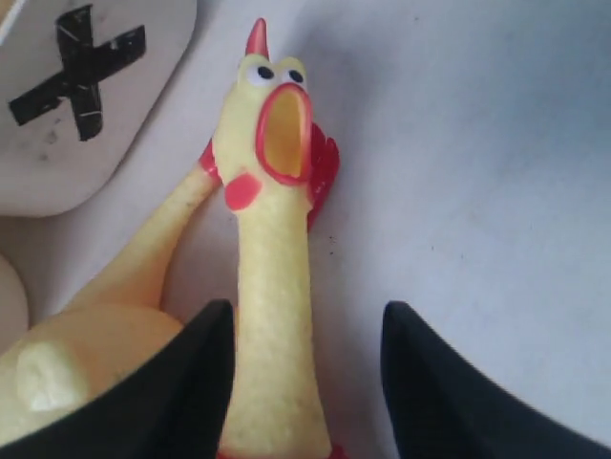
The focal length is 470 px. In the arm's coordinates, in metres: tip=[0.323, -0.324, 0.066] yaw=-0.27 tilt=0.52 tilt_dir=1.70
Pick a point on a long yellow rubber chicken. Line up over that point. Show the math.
Long yellow rubber chicken: at (262, 141)
Going straight down, the gripper lands at: (350, 306)
Offset right in the picture ~ -0.023 m
Offset up in the picture ~ 0.058 m
Picture right, in the arm's axes = (cos(yaw), sin(yaw)) = (cos(-0.27), sin(-0.27)) = (0.964, -0.267)
Picture up, in the arm's axes = (-sin(yaw), cos(yaw)) = (0.267, 0.964)
Move = offset right * picture right + offset up * picture up = -0.023 * (0.964, -0.267) + 0.058 * (0.267, 0.964) = (-0.007, 0.062) m
Target = tip + move = (0.323, -0.324) + (-0.007, 0.062) = (0.316, -0.262) m
Length of the move = sqrt((-0.007)**2 + 0.062**2) = 0.062 m
Lined up before the move (within 0.02 m)? 0.062 >= 0.02, so no
